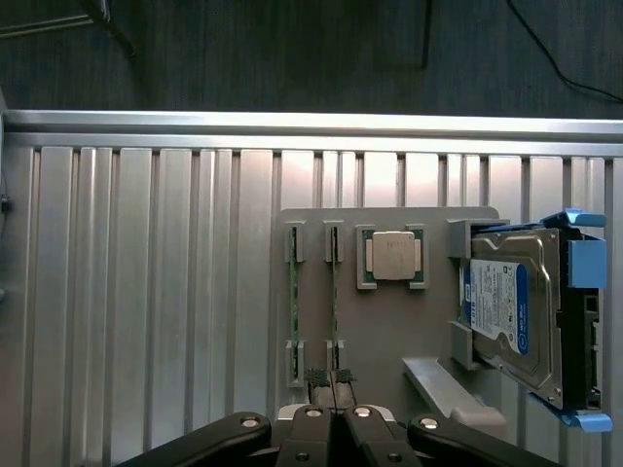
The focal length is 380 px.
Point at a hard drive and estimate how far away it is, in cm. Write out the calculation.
Position in the image: (531, 321)
Endpoints: (529, 227), (532, 391)
Size in the image = √((532 − 529)² + (391 − 227)²) = 164 px
Actual size ≈ 10.2 cm
Distance = focal length × actual size ÷ size in the image = 380 × 10.2 ÷ 164 = 23.6 cm
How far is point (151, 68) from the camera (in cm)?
123.7
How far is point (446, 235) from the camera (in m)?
0.36
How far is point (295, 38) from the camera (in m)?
1.24
